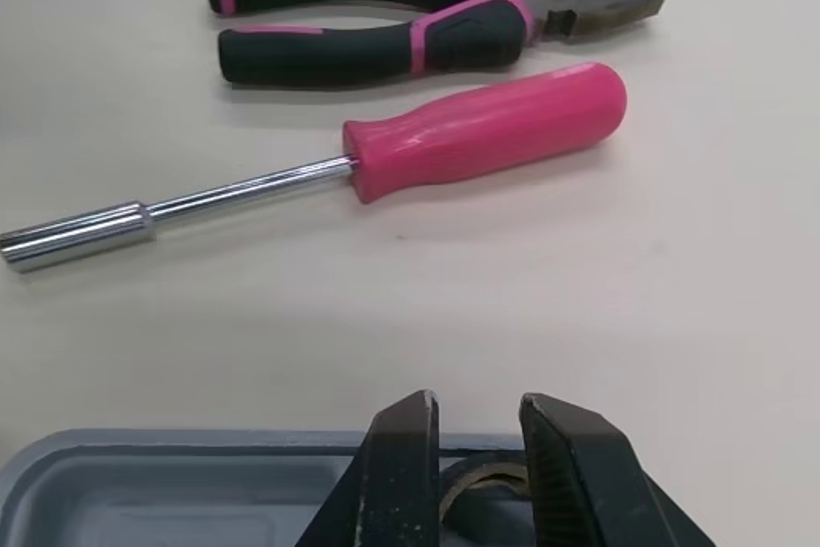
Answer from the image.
**How wide is the handle near column 469, row 134 where the fingers would close on it? Measure in centimetres. A rough figure will do.**
2cm

**distance from camera to the handle near column 469, row 134? Measure in centimetres. A rough figure will do.**
17cm

